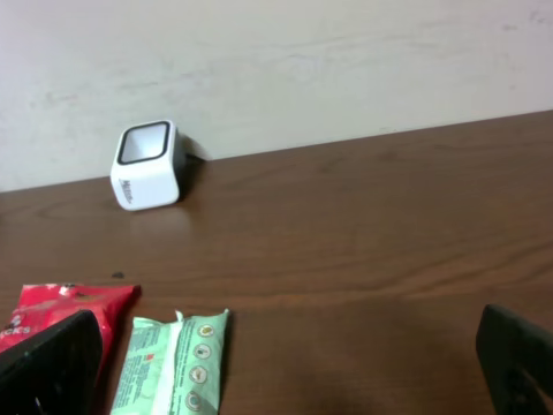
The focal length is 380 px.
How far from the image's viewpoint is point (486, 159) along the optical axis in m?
0.470

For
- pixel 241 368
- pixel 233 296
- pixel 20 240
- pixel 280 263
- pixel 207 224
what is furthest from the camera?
pixel 20 240

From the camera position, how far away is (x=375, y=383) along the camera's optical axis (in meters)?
0.250

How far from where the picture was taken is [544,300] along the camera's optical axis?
279mm

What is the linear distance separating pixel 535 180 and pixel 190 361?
408 mm

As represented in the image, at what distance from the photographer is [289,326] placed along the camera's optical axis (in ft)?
1.002

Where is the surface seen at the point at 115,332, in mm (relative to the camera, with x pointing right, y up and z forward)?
(-143, -112, 335)

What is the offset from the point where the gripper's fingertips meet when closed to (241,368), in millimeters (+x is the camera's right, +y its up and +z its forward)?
(-28, -86, 186)

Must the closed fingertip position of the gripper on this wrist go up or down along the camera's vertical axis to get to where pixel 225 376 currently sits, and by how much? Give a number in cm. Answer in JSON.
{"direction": "down", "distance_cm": 9.1}

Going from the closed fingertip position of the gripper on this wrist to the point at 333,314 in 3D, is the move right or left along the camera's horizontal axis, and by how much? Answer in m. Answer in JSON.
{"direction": "right", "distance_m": 0.046}

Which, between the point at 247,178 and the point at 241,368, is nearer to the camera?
the point at 241,368

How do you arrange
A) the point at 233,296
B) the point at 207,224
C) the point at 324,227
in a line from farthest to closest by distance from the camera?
the point at 207,224, the point at 324,227, the point at 233,296

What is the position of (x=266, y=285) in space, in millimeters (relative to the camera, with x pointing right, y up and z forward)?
(-9, -73, 352)

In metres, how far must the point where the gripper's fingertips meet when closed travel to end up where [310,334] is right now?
0.212

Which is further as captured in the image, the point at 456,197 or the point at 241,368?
the point at 456,197

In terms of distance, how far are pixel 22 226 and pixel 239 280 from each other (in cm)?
39.4

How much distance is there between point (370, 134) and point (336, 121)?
59 millimetres

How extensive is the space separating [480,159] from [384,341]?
313 millimetres

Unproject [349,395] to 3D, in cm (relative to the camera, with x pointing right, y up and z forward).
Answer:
(4.9, -12.5, 24.7)

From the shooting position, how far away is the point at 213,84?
57.1 cm

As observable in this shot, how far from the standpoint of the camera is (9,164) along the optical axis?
0.663 metres

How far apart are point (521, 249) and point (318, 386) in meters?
0.221

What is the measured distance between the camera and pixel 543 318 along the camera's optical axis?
0.266 meters

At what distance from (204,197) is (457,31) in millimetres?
425

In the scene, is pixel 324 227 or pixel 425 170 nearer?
pixel 324 227

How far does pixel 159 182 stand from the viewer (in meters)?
0.508

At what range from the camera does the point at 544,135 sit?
498 millimetres
